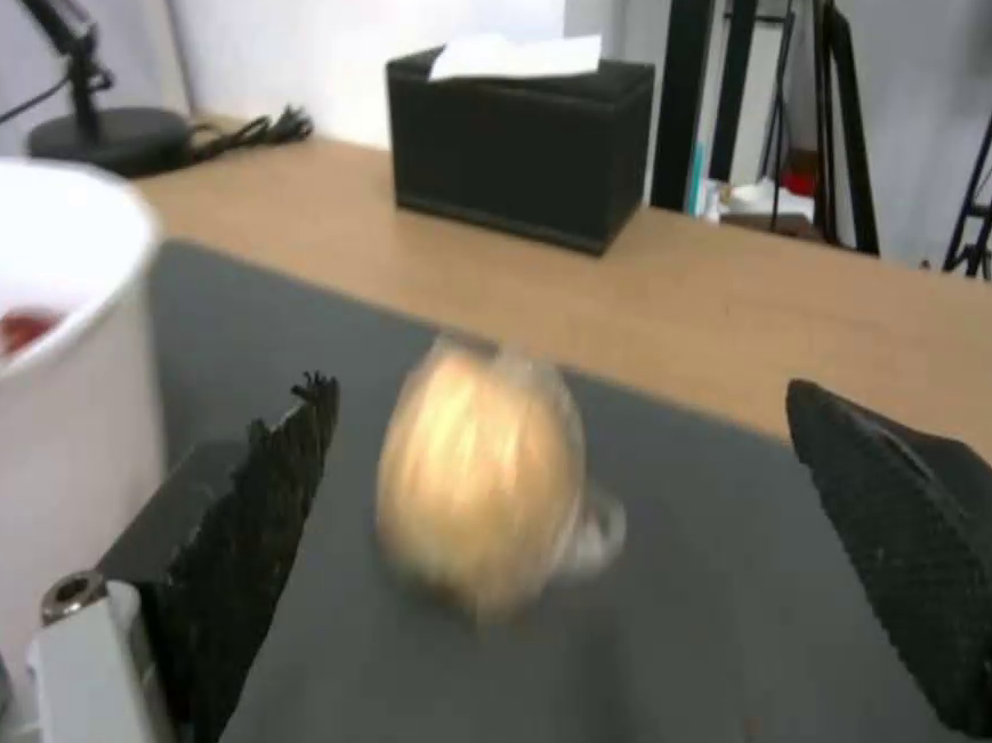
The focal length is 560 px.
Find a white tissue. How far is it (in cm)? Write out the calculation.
Pixel: (477, 56)
Opposite edges: (437, 58), (600, 53)
Apparent size = sqrt((600 - 437)^2 + (58 - 53)^2) = 163 px
Physical size ≈ 12.5 cm
Depth = focal length * physical size / apparent size = 560 * 12.5 / 163 = 42.9 cm
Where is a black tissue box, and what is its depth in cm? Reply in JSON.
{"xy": [538, 159], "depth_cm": 41.4}
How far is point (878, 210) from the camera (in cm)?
235.0
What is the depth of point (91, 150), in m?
0.512
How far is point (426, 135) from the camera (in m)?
0.446
